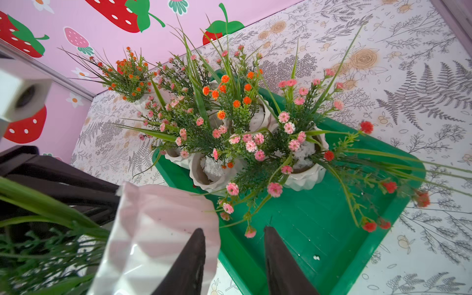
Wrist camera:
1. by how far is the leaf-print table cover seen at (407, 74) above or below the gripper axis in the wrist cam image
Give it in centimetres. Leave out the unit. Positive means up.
+6.3
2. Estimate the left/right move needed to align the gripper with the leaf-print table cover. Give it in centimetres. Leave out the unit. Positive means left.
-28.4
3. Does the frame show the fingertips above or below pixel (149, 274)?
above
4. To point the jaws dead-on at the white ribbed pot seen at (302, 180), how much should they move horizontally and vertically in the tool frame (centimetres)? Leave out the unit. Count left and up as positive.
-9.4, -5.5
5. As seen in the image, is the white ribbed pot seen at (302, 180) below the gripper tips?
no
